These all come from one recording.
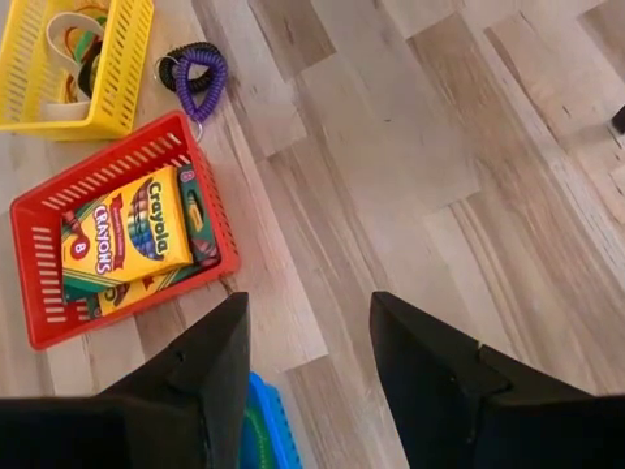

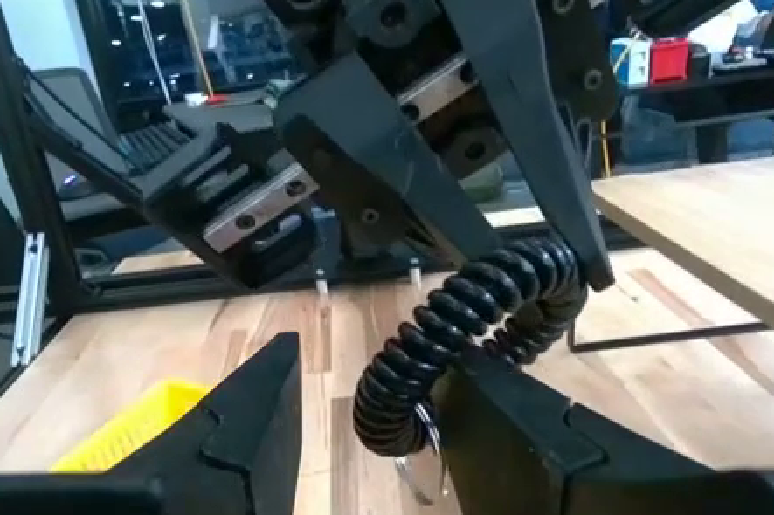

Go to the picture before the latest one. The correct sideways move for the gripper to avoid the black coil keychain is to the right.
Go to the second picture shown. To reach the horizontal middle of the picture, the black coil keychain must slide left.
